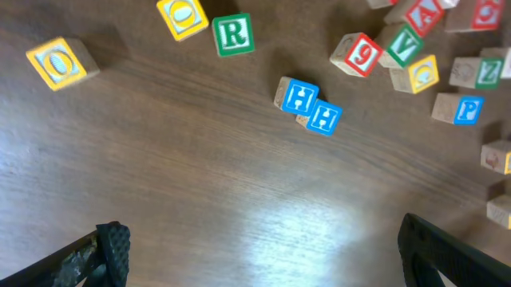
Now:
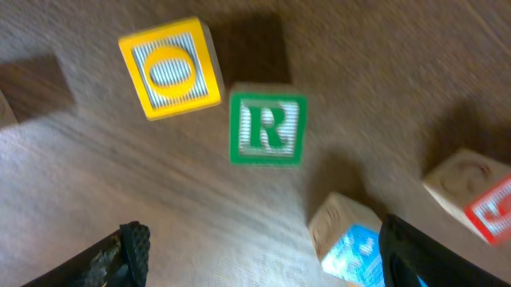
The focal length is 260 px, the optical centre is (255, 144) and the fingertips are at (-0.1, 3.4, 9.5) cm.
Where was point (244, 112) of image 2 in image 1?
[221, 28]
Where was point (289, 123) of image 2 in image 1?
[244, 29]
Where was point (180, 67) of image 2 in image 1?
[187, 10]
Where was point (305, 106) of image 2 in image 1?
[249, 18]
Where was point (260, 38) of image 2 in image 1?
out of view
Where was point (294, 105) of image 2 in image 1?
[243, 19]
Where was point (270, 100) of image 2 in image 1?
[232, 19]
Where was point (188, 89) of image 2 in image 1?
[192, 21]
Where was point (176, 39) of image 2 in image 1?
out of view
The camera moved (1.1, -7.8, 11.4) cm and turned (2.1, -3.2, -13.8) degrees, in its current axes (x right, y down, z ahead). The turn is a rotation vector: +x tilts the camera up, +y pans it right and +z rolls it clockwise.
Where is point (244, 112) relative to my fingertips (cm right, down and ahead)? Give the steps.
Same point in image 1: (221, 28)
Lens distortion: small
Without the rotation = (221, 28) rotated by (-2.1, 3.2, 13.8) degrees = (263, 37)
Shift in y = 37 - 112 = -75 px
Pixels from centre = 37 - 144 = -107 px
Depth = (focal length * move down - pixels from centre * move ahead) / shift = (260 * (-7.8) - (-107) * 11.4) / (-75) = (-2028 - (-1219.8)) / (-75) = -808.2 / (-75) = 10.8 cm
Right of the camera = (x - centre x) * depth / focal length = (244 - 255) * 10.8 / 260 = -0.5 cm
Down from the camera = (y - centre y) * depth / focal length = (112 - 144) * 10.8 / 260 = -1.3 cm
From the fingertips = (right, down, depth) - fingertips = (-0.5, -1.3, 10.8) - (-0.1, 3.4, 9.5) = (-0.4, -4.7, 1.3) cm
Between the fingers? no
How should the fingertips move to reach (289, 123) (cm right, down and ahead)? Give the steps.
Same point in image 1: (244, 29)
Lens distortion: small
Without the rotation = (244, 29) rotated by (-2.1, 3.2, 13.8) degrees = (285, 42)
Shift in y = 42 - 123 = -81 px
Pixels from centre = 42 - 144 = -102 px
Depth = (focal length * move down - pixels from centre * move ahead) / shift = (260 * (-7.8) - (-102) * 11.4) / (-81) = (-2028 - (-1162.8)) / (-81) = -865.2 / (-81) = 10.7 cm
Right of the camera = (x - centre x) * depth / focal length = (289 - 255) * 10.7 / 260 = 1.4 cm
Down from the camera = (y - centre y) * depth / focal length = (123 - 144) * 10.7 / 260 = -0.9 cm
From the fingertips = (right, down, depth) - fingertips = (1.4, -0.9, 10.7) - (-0.1, 3.4, 9.5) = (1.5, -4.3, 1.2) cm
Between the fingers? no
